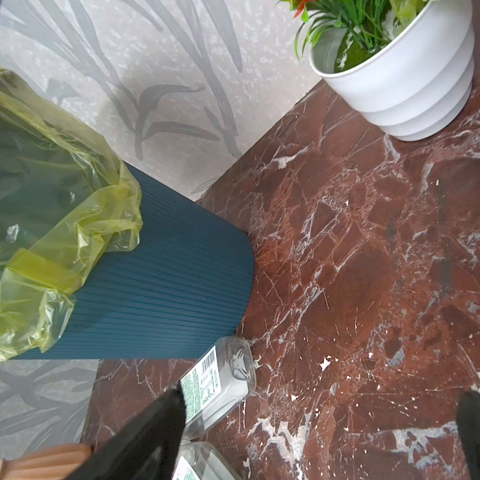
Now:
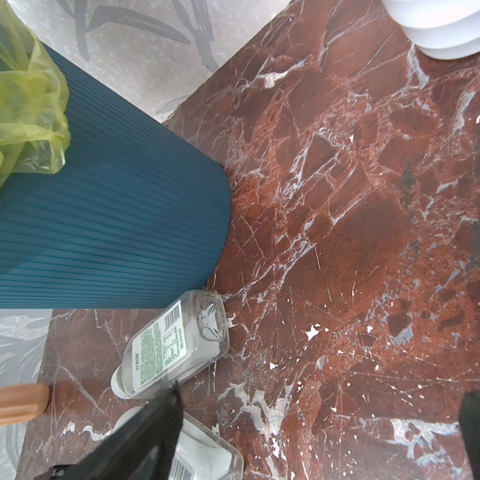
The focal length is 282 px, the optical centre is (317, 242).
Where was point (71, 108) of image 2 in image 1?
[142, 204]
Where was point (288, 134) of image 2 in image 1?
[298, 203]
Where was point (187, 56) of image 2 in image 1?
[217, 149]
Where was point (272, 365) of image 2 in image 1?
[294, 397]
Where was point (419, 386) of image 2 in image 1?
[412, 398]
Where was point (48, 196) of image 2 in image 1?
[125, 266]
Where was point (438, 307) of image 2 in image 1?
[421, 330]
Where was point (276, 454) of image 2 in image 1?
[300, 478]
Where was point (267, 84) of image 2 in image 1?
[281, 165]
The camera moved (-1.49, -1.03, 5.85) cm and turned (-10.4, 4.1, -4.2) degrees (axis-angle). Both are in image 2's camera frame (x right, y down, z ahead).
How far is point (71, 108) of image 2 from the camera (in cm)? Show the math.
Match in image 1: (142, 204)
Lens distortion: small, but non-square pixels can throw off triangulation
Estimated depth ≈ 20.7 cm
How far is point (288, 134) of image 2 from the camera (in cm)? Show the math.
Match in image 1: (298, 203)
Lens distortion: small, but non-square pixels can throw off triangulation
Estimated depth ≈ 31.1 cm
